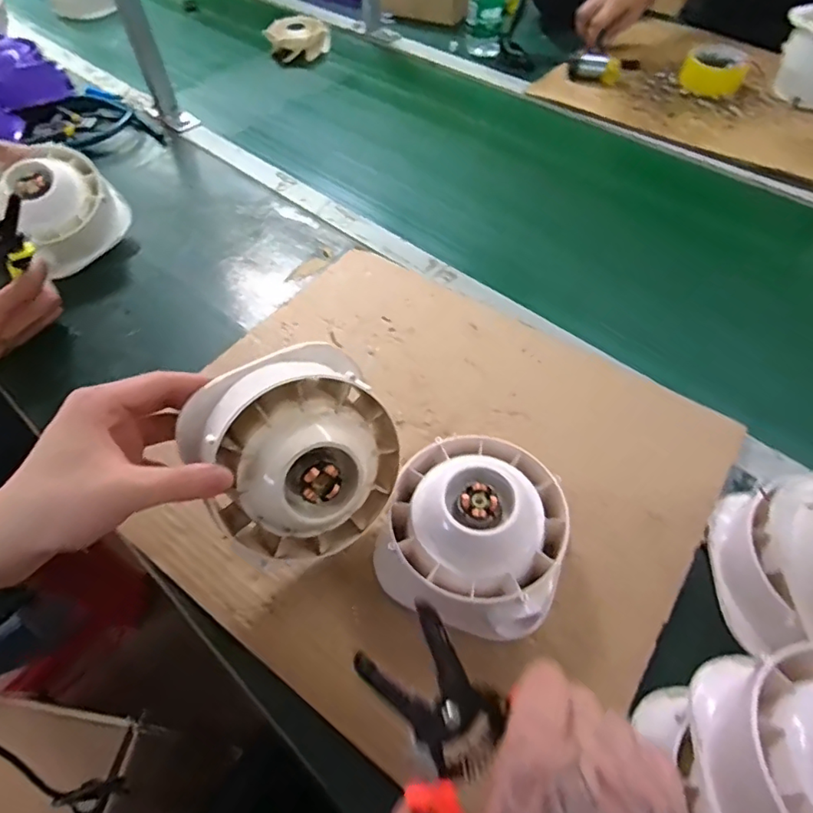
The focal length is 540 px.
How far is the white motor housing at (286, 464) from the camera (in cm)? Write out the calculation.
Endpoints: (241, 366), (341, 551)
Physical size ~ 14.0 cm
Apparent size = sqrt((341 - 241)**2 + (551 - 366)**2) = 210 px
Distance from the camera = focal length * physical size / apparent size = 540 * 14.0 / 210 = 36.0 cm
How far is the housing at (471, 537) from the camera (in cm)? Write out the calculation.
Endpoints: (511, 443), (448, 626)
Physical size ~ 14.4 cm
Apparent size = sqrt((511 - 448)**2 + (626 - 443)**2) = 194 px
Distance from the camera = focal length * physical size / apparent size = 540 * 14.4 / 194 = 40.1 cm
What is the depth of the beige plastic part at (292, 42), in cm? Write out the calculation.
Endpoints: (263, 35), (330, 35)
Physical size ~ 12.4 cm
Apparent size = 330 - 263 = 67 px
Distance from the camera = focal length * physical size / apparent size = 540 * 12.4 / 67 = 99.9 cm
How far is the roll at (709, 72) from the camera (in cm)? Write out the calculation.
Endpoints: (678, 72), (748, 72)
Physical size ~ 11.1 cm
Apparent size = 748 - 678 = 70 px
Distance from the camera = focal length * physical size / apparent size = 540 * 11.1 / 70 = 85.6 cm
